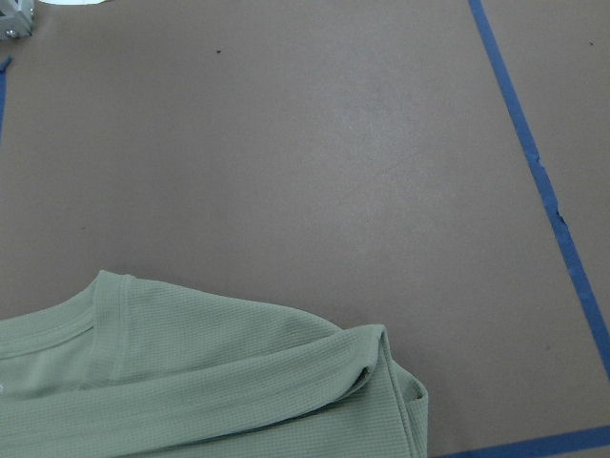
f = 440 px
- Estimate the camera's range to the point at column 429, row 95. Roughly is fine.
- roughly 13 in
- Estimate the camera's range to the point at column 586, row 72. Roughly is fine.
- roughly 13 in
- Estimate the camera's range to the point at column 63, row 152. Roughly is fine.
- roughly 13 in
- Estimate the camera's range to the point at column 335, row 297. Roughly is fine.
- roughly 11 in
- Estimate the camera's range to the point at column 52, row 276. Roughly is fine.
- roughly 12 in
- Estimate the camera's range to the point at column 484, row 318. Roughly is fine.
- roughly 11 in
